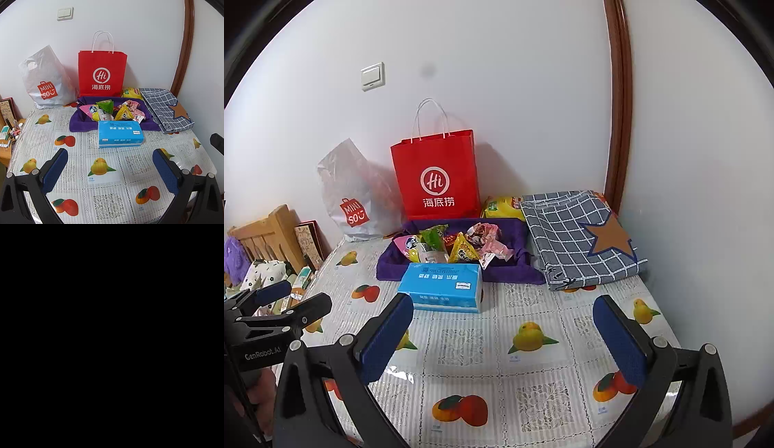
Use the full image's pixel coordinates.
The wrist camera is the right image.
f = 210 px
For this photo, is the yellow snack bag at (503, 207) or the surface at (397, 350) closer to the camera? the surface at (397, 350)
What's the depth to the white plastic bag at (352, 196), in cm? about 48.7 centimetres
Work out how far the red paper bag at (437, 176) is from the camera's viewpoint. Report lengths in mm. about 540 millimetres
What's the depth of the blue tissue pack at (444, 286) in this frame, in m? about 0.365 metres
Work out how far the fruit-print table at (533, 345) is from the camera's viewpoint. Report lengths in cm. about 32.2 centimetres
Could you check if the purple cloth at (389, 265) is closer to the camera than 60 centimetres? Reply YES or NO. YES
